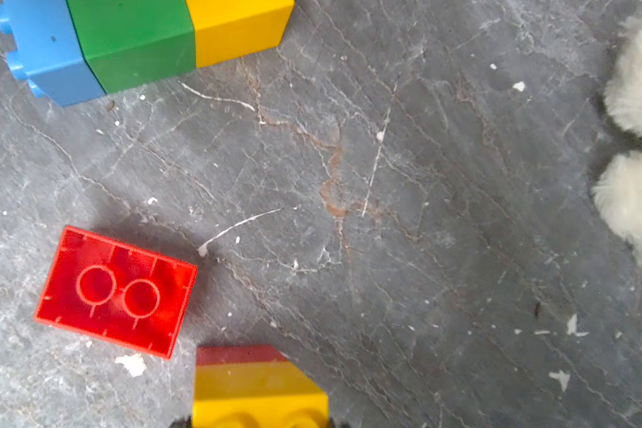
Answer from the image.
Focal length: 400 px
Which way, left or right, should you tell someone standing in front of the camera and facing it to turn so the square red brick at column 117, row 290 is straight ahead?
Right.
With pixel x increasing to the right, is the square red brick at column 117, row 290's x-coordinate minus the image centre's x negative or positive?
Negative.
